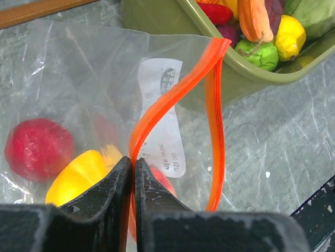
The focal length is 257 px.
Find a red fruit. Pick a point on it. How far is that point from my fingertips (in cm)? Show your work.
Where the fingertips would meet: at (132, 161), depth: about 14.9 cm
Red fruit: at (39, 148), depth: about 28.1 cm
Ahead = object depth - fingertip depth = 28.1 - 14.9 = 13.2 cm
Right of the fingertips: about -10.9 cm
Down from the fingertips: about 0.1 cm
Straight-line distance = sqrt(ahead^2 + right^2 + down^2) = sqrt(13.2^2 + (-10.9)^2 + 0.1^2) = 17.1 cm
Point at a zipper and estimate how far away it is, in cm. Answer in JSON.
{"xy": [171, 97], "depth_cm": 13.8}
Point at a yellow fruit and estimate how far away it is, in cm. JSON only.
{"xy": [76, 175], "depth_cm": 27.5}
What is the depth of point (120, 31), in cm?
41.0
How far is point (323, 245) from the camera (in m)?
0.41
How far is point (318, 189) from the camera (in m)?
0.44
